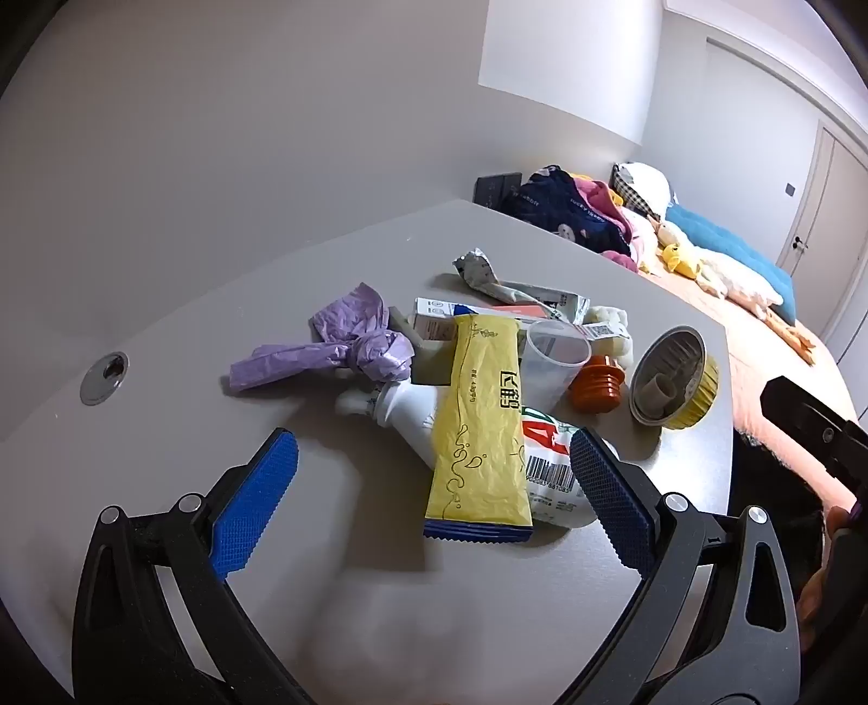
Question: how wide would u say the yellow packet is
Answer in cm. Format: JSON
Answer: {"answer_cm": 4.4}

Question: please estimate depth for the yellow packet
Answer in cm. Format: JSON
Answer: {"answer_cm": 13.3}

